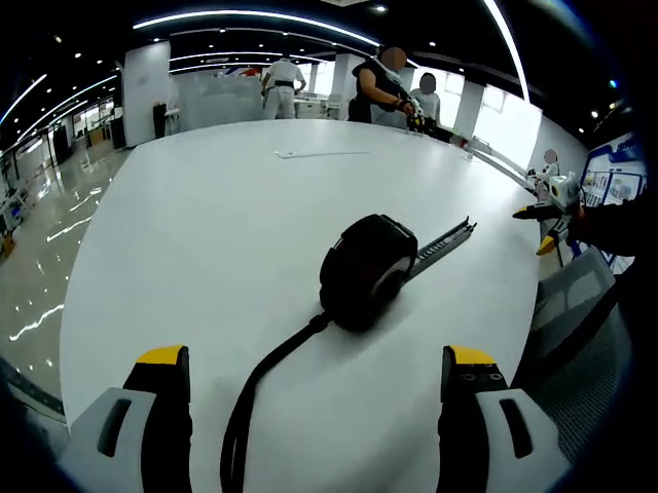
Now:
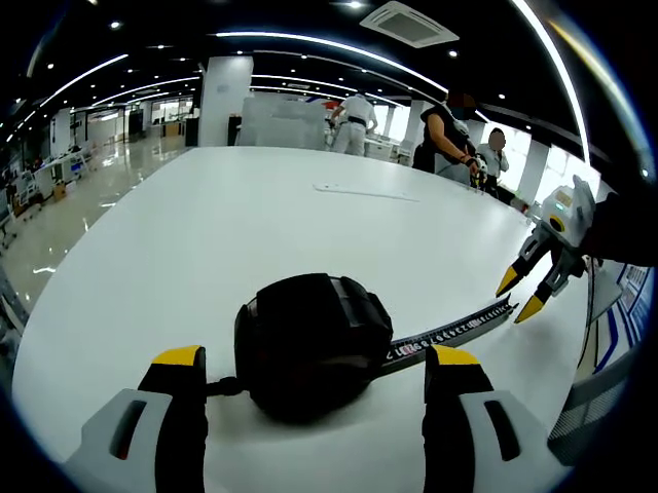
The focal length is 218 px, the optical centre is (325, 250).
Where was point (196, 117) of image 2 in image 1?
[120, 116]
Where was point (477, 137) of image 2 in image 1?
[408, 82]
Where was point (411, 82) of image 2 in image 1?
[336, 39]
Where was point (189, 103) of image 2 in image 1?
[109, 104]
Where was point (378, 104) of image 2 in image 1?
[301, 63]
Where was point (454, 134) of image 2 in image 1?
[387, 84]
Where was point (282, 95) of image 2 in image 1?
[201, 72]
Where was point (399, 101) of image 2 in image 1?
[323, 57]
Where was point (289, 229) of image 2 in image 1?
[281, 196]
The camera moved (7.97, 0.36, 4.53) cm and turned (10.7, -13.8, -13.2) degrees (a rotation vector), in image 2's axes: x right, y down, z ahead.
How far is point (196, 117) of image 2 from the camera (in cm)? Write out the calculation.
Match in image 1: (120, 116)
Lens distortion: too large to triangulate
Depth by eye ≈ 370.2 cm
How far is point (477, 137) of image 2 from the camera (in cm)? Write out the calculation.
Match in image 1: (408, 82)
Lens distortion: too large to triangulate
Depth by eye ≈ 424.8 cm
